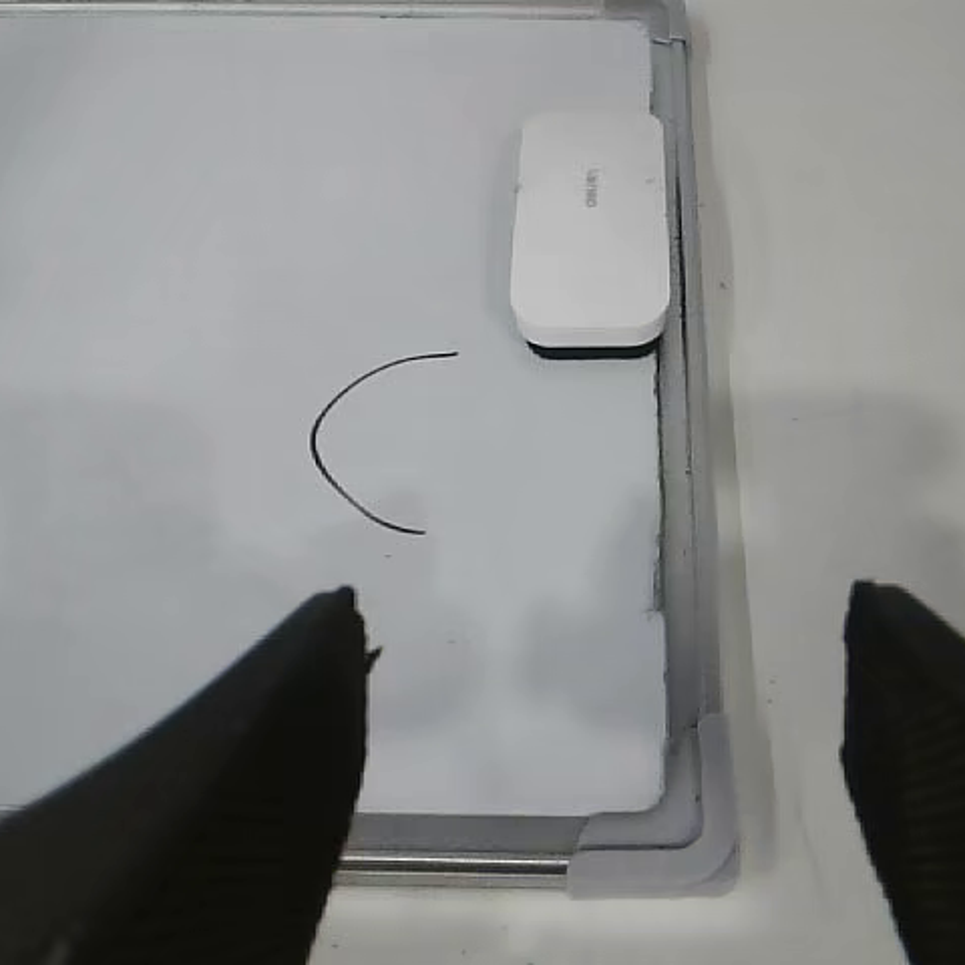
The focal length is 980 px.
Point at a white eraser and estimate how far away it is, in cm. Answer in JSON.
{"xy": [590, 242], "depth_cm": 37.9}
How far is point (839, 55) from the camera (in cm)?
51.2
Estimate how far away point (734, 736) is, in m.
0.31
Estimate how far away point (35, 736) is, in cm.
29.4
